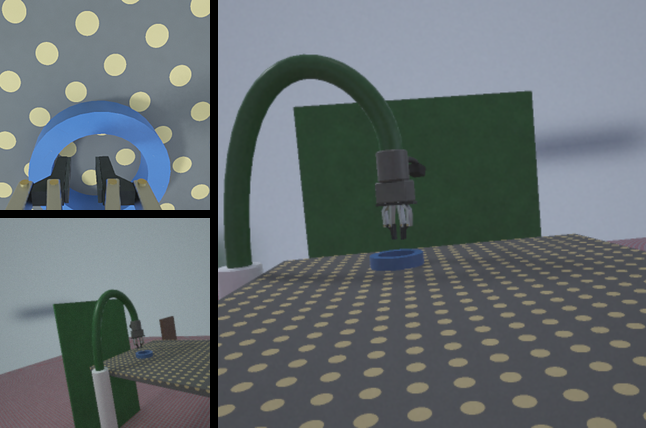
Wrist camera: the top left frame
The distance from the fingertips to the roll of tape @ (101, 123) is 32mm.
